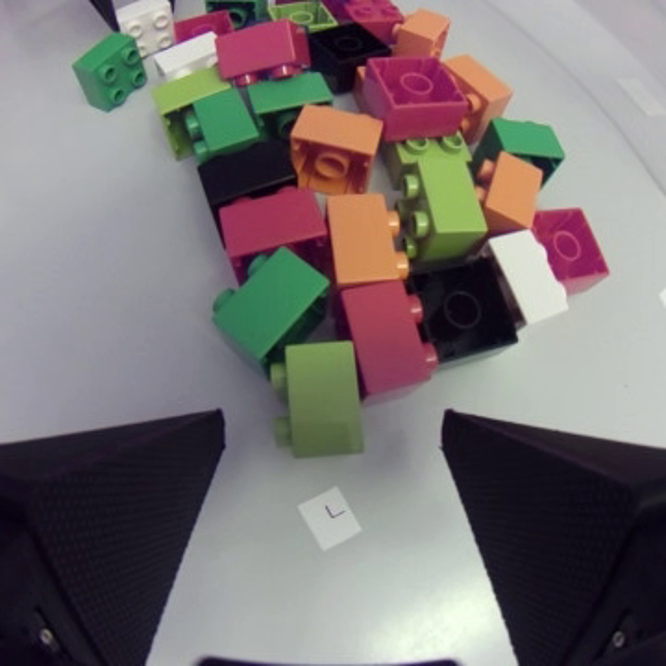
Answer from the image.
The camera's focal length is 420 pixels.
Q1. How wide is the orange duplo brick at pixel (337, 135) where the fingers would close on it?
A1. 31 millimeters.

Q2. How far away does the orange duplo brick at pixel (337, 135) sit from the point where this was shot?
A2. 143 millimeters.

